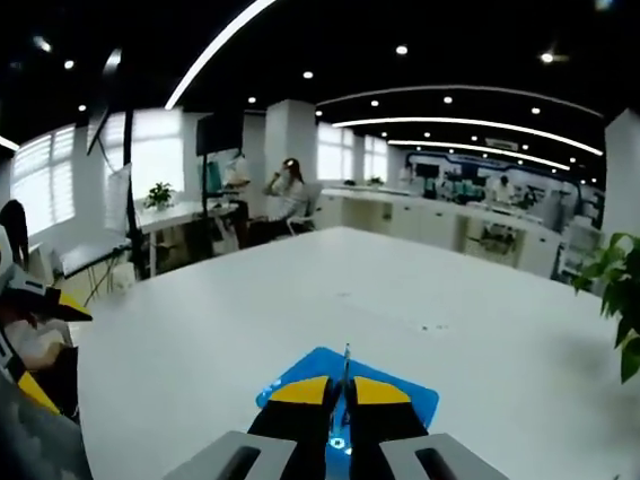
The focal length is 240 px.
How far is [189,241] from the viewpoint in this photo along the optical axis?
246.8 centimetres

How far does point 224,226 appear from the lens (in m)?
2.283

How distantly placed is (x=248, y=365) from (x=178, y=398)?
0.406 feet

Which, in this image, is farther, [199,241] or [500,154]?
[500,154]

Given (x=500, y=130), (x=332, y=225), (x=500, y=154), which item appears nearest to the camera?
(x=332, y=225)

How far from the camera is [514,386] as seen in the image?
21.5 centimetres

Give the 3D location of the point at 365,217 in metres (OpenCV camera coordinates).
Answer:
(0.697, -0.356, 3.666)

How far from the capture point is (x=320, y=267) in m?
0.691

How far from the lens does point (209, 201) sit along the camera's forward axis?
231.0 cm

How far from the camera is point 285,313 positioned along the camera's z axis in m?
0.456

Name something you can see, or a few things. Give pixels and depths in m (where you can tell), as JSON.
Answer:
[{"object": "tweezers", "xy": [348, 360]}, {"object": "container", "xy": [424, 402], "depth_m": 0.200}]

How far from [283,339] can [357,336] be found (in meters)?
0.127

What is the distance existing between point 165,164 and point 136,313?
4367 millimetres

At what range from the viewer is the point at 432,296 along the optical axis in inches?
20.04

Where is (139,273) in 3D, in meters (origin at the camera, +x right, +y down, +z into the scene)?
(-0.696, 0.108, 0.717)

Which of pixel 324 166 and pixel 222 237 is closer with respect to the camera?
pixel 222 237

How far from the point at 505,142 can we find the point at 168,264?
21.043 ft

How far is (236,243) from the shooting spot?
8.769 feet
